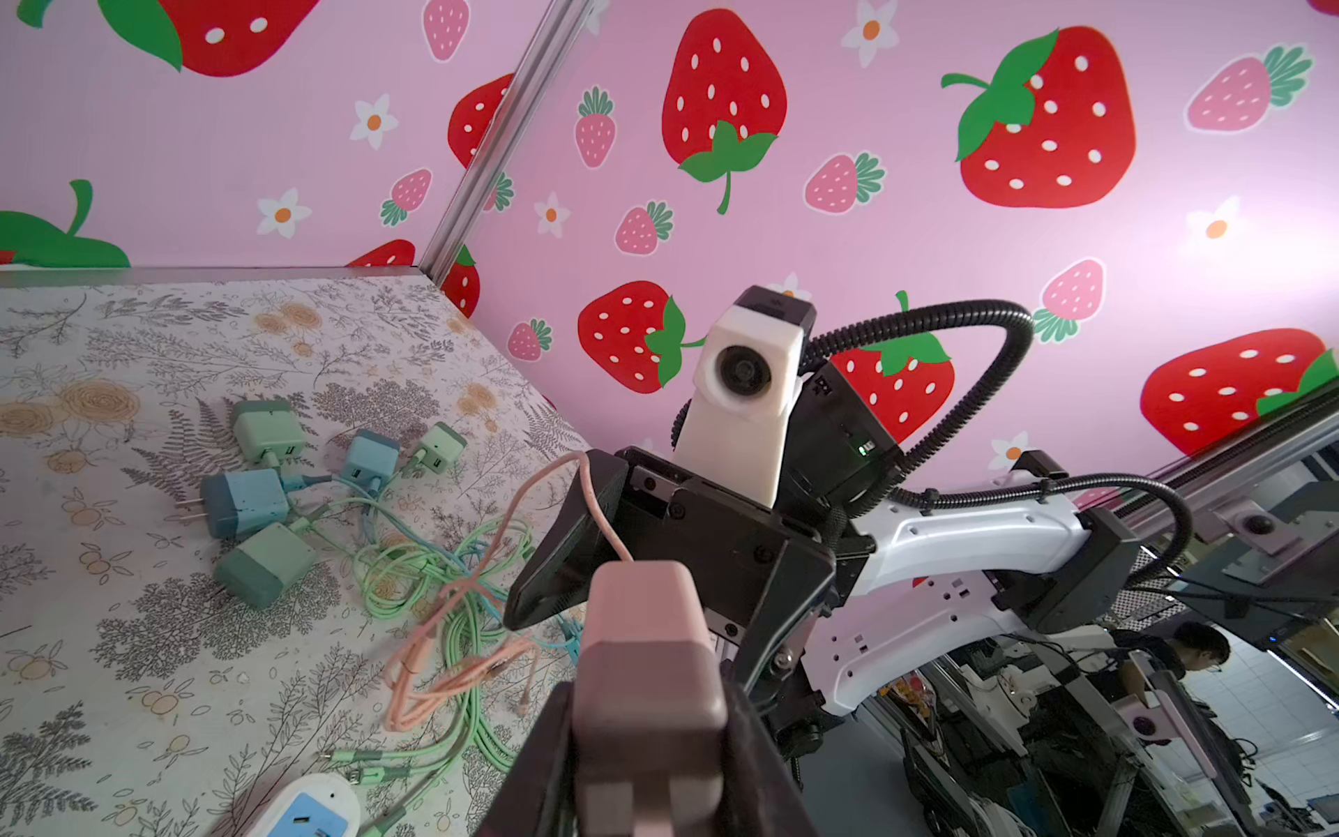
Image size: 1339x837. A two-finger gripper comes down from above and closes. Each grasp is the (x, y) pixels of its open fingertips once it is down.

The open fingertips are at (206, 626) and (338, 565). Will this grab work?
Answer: Yes

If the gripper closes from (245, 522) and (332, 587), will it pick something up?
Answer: No

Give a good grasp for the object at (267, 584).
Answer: [[211, 598], [331, 534]]

